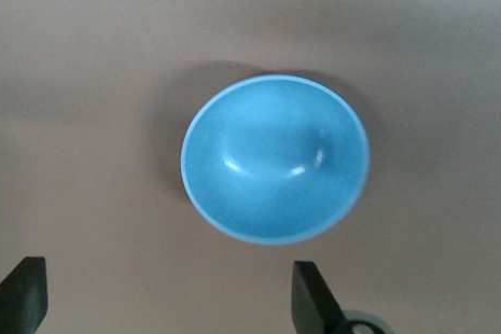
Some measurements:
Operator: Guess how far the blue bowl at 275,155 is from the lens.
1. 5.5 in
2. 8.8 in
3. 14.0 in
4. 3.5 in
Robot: 3
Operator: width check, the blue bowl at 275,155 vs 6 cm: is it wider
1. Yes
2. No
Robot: 1
